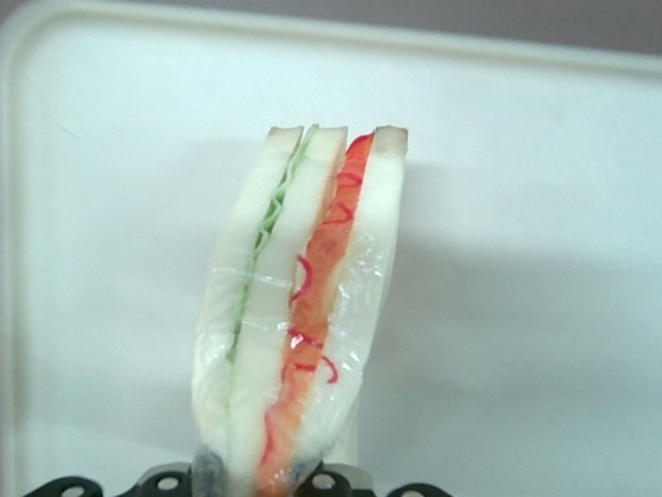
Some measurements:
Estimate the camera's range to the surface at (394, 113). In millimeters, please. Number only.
224
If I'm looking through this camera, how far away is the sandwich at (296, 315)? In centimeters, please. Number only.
14.3
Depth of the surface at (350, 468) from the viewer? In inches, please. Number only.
5.0
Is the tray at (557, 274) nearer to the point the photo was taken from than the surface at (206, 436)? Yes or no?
no
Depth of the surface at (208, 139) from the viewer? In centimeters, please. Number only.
22.9
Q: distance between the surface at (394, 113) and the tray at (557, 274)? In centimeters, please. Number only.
9.8
